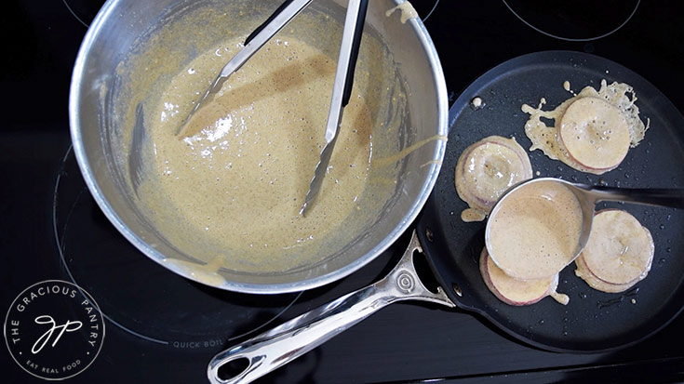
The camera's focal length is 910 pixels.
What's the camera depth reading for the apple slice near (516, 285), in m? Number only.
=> 0.699
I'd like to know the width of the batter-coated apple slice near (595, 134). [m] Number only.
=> 0.063
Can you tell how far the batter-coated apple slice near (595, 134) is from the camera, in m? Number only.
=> 0.734
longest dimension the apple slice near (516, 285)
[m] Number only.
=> 0.071
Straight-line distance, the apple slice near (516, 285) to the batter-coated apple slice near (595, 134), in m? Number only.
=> 0.143
